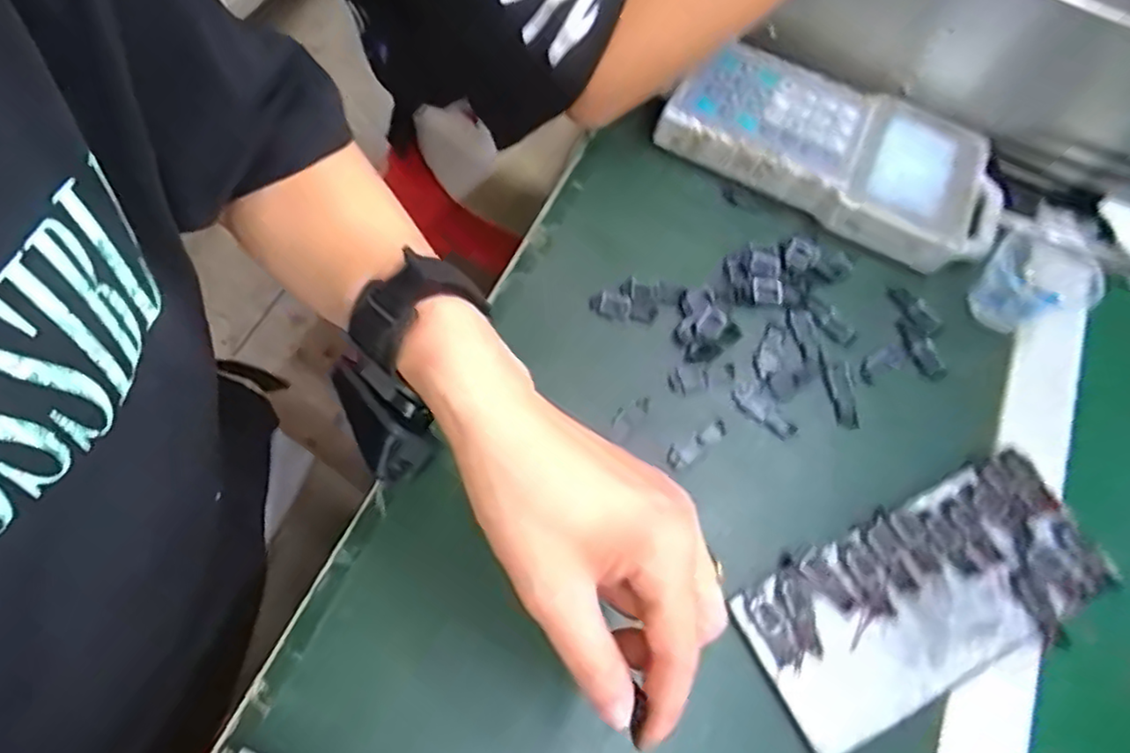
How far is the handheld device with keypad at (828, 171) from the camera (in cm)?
45.4
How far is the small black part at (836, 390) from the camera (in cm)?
39.3
